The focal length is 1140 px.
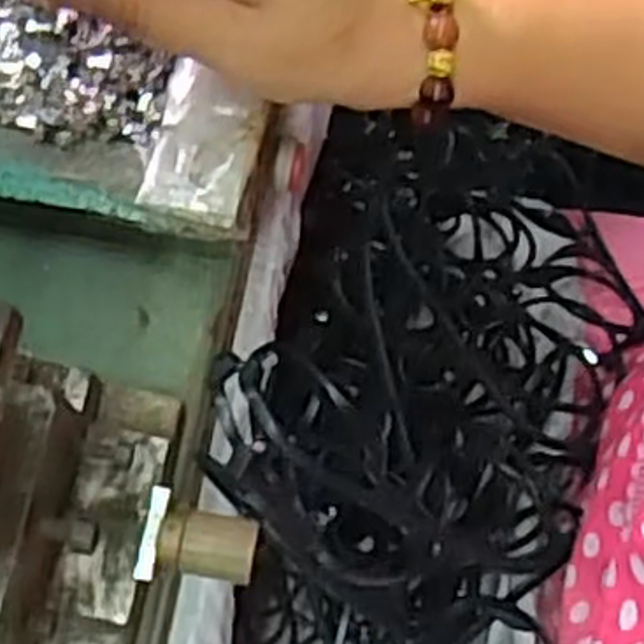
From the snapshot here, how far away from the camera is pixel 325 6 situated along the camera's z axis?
0.34 m

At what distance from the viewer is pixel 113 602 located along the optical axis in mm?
346

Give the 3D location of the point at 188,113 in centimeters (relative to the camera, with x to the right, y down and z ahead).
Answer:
(-4.5, -7.0, 38.0)

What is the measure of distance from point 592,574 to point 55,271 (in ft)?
0.67

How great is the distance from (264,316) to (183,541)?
120 millimetres

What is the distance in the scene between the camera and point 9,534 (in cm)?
29.9

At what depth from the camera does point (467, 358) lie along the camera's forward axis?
1.579 ft

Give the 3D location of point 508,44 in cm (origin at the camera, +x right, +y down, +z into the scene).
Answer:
(6.3, -9.3, 37.7)

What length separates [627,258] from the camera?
0.58m

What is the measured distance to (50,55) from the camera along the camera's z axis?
0.39 metres

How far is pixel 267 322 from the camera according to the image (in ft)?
1.44

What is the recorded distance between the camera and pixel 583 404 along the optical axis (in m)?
0.50

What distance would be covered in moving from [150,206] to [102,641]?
0.13 meters

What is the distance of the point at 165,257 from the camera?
15.59 inches

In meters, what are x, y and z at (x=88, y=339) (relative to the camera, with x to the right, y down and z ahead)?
(-0.079, 0.005, 0.388)
